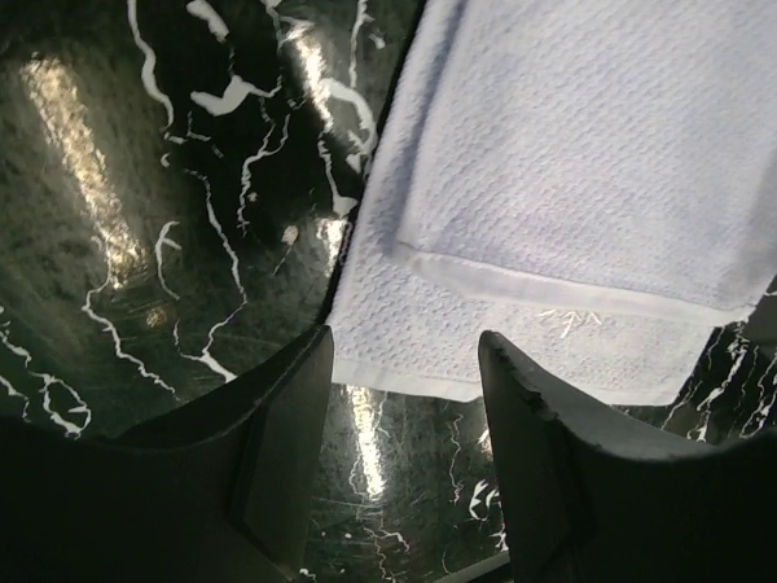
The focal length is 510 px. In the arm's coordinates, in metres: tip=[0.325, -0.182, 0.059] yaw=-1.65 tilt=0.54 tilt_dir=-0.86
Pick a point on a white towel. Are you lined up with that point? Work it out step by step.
White towel: at (605, 136)
Going straight down, the gripper lands at: (358, 272)
Error right in the image ≈ 0.098 m
Error up in the image ≈ 0.045 m
Image right, in the arm's axes = (cos(yaw), sin(yaw)) = (cos(-1.65), sin(-1.65)) = (-0.079, -0.997)
Image up, in the arm's axes = (-sin(yaw), cos(yaw)) = (0.997, -0.079)
Move = error right × image right + error up × image up = 0.098 × (-0.079, -0.997) + 0.045 × (0.997, -0.079) = (0.037, -0.101) m
Target = tip + move = (0.325, -0.182) + (0.037, -0.101) = (0.362, -0.283) m
Length of the move = √(0.037² + (-0.101)²) = 0.108 m
Lined up (within 0.02 m)? 0.108 ≥ 0.02, so no
